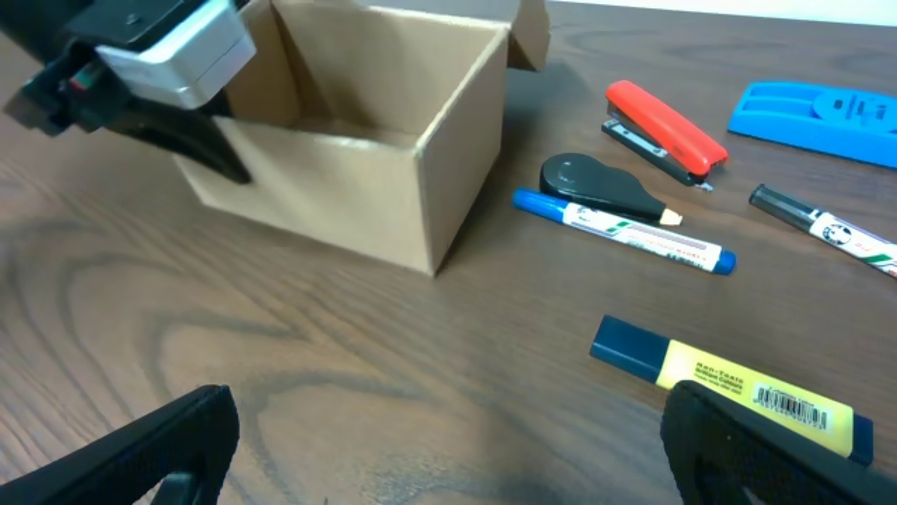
**Which direction, left or right as seen in the image, should the blue pen at [625, 230] be nudged to get it closer to the white marker at [827, 230]? Return JSON.**
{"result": "right"}

**Measuring how far the white marker at [827, 230] is from the red stapler at [666, 129], with the tape's end hooked on the red stapler at [666, 129], which way does the tape run across the photo: right or left? Return JSON.**
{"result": "right"}

**Ranking the objects by how close they appear to the image's bottom edge, closest first, does the red stapler at [666, 129] rank above the blue pen at [625, 230]? Return JSON.**
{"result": "no"}

**When a scanner sweeps this picture from top to bottom, does it reach the white marker at [827, 230] later than the red stapler at [666, 129]? Return JSON.**
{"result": "yes"}

